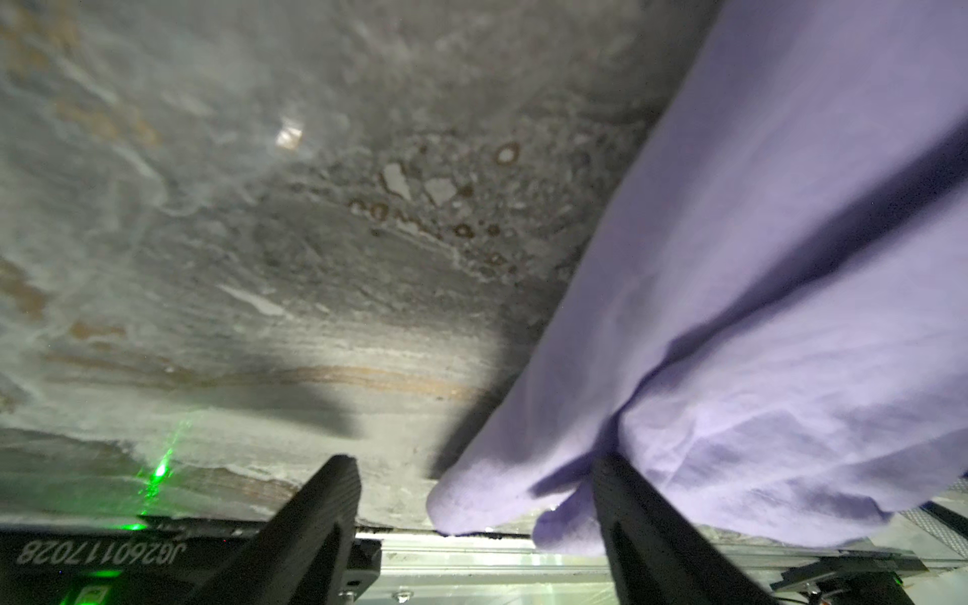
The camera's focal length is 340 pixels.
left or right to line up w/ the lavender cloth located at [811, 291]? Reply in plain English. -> From the hand's current position, the lavender cloth located at [811, 291] is to the right.
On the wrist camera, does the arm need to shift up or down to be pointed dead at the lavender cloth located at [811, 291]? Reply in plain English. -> Seen from the hand camera, aiming at the lavender cloth located at [811, 291] calls for a shift up.
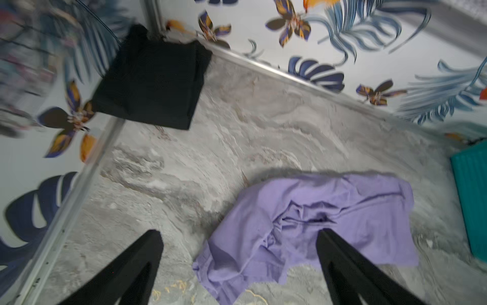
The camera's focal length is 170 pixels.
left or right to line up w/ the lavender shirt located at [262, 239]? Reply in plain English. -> From the hand's current position, the lavender shirt located at [262, 239] is to the right.
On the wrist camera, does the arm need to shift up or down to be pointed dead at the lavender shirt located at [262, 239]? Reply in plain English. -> Seen from the hand camera, aiming at the lavender shirt located at [262, 239] calls for a shift down.
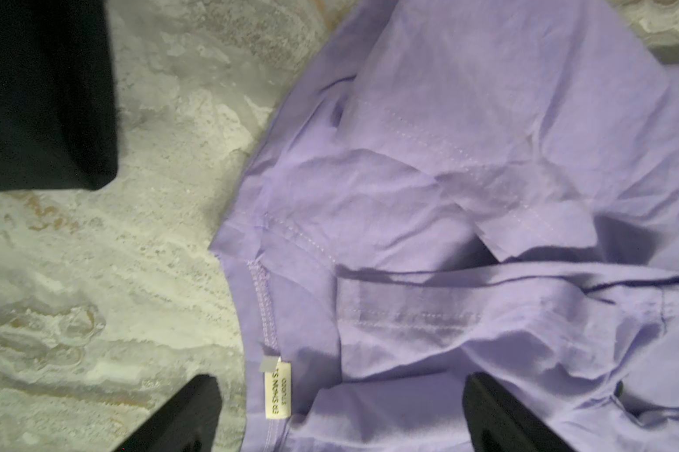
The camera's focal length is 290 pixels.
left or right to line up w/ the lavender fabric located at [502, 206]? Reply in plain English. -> From the hand's current position, the lavender fabric located at [502, 206] is to the right.
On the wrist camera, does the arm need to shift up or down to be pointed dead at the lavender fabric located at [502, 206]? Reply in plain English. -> Seen from the hand camera, aiming at the lavender fabric located at [502, 206] calls for a shift up.
